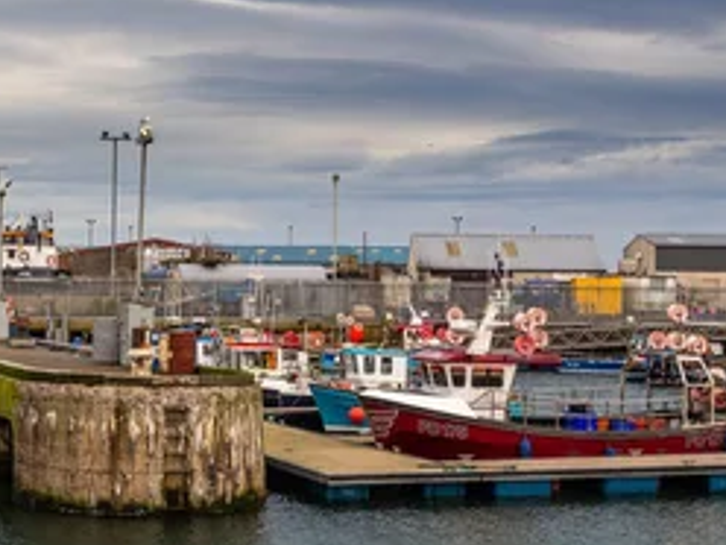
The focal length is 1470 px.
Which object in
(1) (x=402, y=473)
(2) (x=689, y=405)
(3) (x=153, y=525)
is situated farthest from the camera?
(2) (x=689, y=405)

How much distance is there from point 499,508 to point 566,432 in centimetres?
702

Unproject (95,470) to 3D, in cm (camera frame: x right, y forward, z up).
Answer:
(-727, 3946, -538)

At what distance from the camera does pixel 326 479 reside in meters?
45.6

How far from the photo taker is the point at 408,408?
168 ft

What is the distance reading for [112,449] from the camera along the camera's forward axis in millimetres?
39465

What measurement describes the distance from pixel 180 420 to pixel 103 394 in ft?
7.23

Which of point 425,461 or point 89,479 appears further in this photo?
point 425,461

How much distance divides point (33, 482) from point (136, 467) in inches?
146

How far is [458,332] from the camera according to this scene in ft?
236

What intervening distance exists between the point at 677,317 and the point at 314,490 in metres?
31.5

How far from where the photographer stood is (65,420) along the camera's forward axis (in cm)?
3986

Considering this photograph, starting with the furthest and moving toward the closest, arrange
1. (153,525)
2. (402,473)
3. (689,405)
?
(689,405)
(402,473)
(153,525)

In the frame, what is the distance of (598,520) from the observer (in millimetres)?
45351

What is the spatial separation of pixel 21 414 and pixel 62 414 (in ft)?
7.95

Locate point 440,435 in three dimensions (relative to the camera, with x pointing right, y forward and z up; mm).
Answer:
(2620, 50929, -5585)

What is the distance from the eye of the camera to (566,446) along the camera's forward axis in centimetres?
5243

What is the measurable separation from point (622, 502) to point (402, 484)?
7.29 meters

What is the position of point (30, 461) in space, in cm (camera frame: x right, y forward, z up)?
(-944, 4113, -539)

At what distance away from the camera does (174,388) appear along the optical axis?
1558 inches

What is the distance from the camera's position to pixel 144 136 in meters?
46.4

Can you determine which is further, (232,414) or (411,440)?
(411,440)

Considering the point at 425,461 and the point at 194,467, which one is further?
the point at 425,461
